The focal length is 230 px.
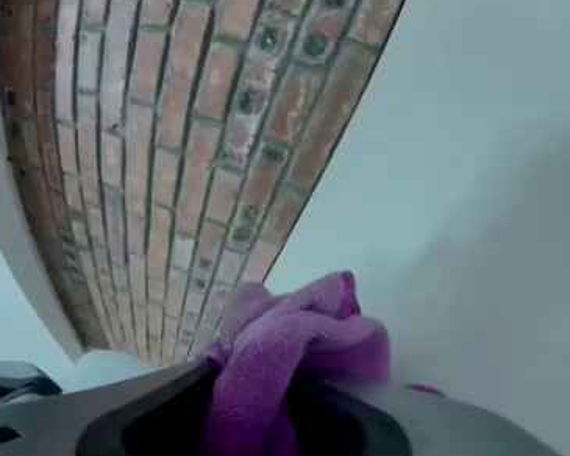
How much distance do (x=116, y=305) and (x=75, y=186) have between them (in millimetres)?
463

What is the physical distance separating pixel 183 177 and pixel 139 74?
0.19 metres

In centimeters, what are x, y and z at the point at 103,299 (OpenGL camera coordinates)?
(-61.9, -24.2, -64.2)

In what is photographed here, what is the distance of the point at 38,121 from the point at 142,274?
1.494 ft

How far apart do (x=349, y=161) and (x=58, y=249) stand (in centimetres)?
80.0

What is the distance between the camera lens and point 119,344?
847 mm

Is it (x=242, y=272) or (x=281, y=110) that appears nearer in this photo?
(x=281, y=110)

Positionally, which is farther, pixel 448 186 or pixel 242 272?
pixel 242 272

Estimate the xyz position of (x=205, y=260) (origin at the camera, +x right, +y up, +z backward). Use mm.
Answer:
(-184, -74, -522)

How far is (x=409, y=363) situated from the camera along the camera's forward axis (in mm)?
151

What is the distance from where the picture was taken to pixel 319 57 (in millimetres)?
301

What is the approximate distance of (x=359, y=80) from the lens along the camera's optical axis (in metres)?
0.32

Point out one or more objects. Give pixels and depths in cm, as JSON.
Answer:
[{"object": "purple cloth", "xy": [285, 359], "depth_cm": 7.6}]

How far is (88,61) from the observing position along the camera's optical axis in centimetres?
27.2

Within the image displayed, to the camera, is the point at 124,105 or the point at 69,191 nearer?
the point at 124,105

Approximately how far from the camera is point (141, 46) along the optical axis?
0.27 meters

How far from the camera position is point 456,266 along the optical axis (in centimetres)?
14.4

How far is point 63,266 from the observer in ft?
1.82
